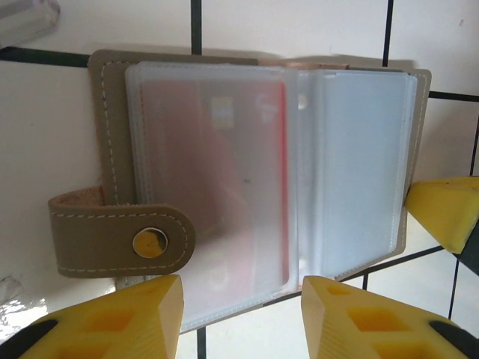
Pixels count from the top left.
* **gripper advance to level with the red card:** 2.6 centimetres
* **the red card lateral position vs fingertips:** 1.0 centimetres left
* **the card holder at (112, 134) relative to gripper:** 4.0 centimetres left, then 4.5 centimetres up, then 1.9 centimetres forward
* **lateral correction for the metal snap:** Left
